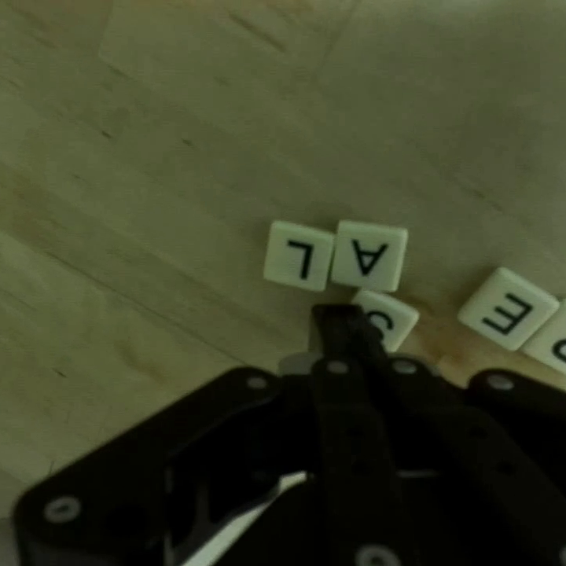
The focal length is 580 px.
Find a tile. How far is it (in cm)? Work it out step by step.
Location: (510, 307)
Endpoints: (477, 291), (538, 328)
Apparent size = sqrt((538 - 477)^2 + (328 - 291)^2) = 71 px
True size ≈ 1.9 cm
Depth = focal length * true size / apparent size = 580 * 1.9 / 71 = 15.5 cm
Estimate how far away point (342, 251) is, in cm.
16.3
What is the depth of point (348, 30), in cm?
13.9
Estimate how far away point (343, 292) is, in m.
0.172
